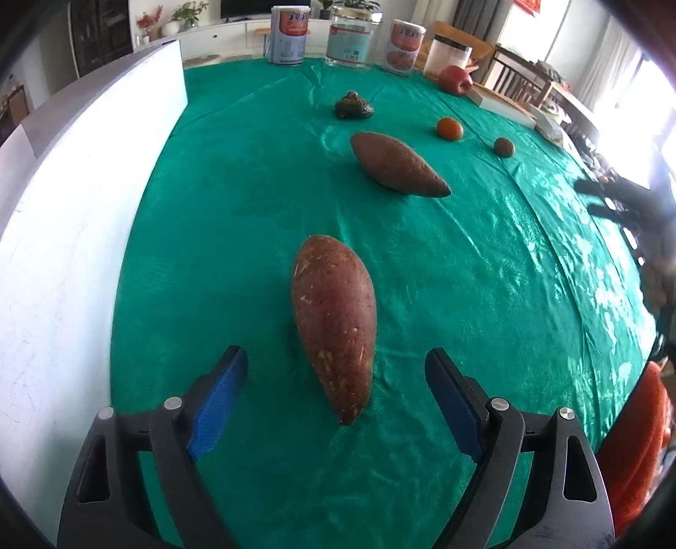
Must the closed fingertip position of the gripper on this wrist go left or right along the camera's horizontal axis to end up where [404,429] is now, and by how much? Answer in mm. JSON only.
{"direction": "right", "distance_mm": 37}

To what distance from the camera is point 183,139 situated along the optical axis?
20.3cm

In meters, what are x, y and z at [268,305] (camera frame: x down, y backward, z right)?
(0.014, -0.140, -0.037)

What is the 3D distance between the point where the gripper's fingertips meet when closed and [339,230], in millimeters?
79

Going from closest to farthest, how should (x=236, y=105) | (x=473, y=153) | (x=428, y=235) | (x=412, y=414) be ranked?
(x=412, y=414)
(x=428, y=235)
(x=236, y=105)
(x=473, y=153)

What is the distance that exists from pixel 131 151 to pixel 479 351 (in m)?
0.288

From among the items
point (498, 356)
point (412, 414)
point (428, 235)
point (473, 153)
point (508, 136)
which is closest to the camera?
point (412, 414)

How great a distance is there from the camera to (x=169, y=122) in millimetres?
198

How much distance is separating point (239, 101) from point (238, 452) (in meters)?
0.344

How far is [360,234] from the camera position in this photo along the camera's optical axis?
0.566 feet

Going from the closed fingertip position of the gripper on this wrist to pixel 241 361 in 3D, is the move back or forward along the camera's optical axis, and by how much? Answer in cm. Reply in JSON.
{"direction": "back", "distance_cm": 1.9}

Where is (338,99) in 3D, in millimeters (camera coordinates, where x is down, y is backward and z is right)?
(-230, -274, 4)

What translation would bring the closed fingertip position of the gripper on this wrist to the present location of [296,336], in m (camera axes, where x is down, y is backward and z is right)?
(-0.005, -0.004, -0.020)

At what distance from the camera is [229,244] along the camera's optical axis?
6.09 inches

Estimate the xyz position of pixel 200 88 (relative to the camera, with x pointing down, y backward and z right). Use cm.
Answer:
(-28.3, -26.7, -19.9)

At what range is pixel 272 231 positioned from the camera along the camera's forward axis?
0.537 ft

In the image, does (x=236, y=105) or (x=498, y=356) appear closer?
(x=498, y=356)

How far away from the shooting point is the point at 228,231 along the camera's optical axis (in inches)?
6.25

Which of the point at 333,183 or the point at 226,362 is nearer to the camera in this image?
the point at 226,362

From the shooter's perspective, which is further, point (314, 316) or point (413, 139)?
point (413, 139)

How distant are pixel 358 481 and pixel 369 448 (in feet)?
0.063

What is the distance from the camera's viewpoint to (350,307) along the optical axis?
110mm

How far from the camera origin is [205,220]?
161mm

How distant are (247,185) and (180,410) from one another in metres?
0.163

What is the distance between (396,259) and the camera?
16.8 centimetres

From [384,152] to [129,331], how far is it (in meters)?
0.209

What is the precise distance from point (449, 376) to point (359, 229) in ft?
0.373
